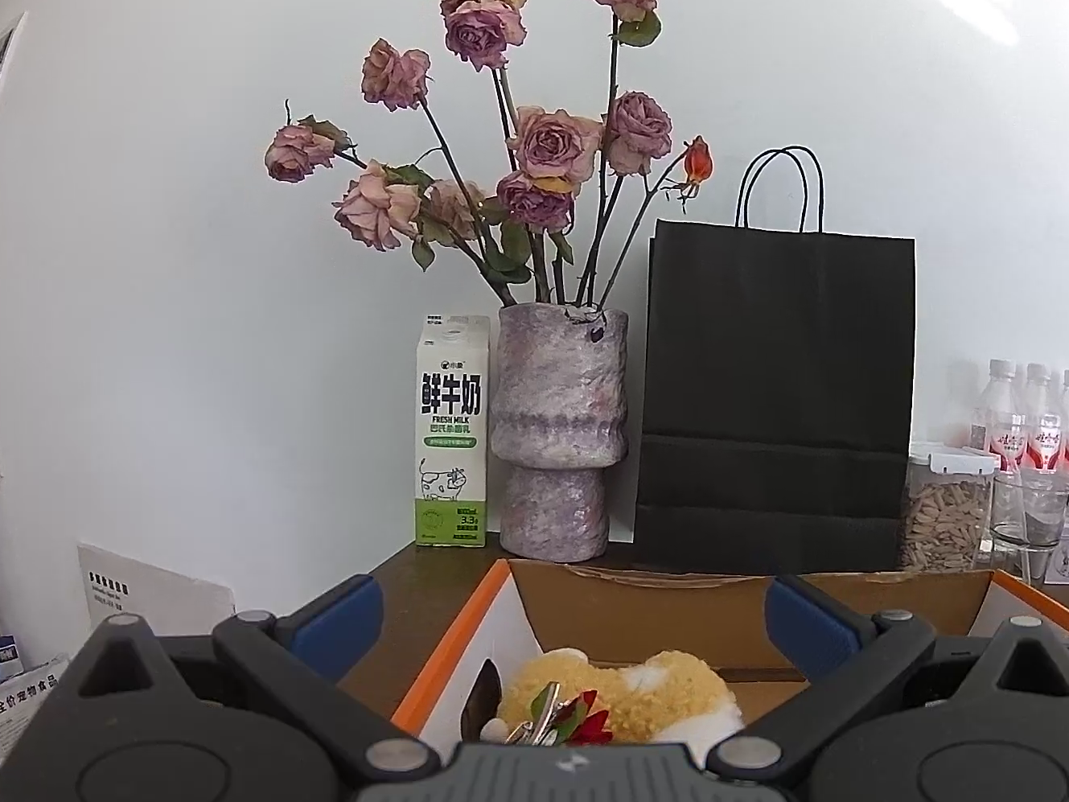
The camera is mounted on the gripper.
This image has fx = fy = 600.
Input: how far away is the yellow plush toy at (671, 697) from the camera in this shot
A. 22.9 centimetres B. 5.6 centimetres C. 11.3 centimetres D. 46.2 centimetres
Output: A
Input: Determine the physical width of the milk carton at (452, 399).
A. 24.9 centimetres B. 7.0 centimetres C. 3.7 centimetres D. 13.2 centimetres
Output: B
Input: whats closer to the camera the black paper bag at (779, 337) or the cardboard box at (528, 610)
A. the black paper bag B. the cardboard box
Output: B
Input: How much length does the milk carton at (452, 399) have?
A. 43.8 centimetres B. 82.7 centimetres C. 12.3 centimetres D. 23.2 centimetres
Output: D
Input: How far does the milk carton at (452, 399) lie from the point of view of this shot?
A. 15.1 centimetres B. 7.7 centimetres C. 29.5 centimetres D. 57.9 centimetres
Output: D
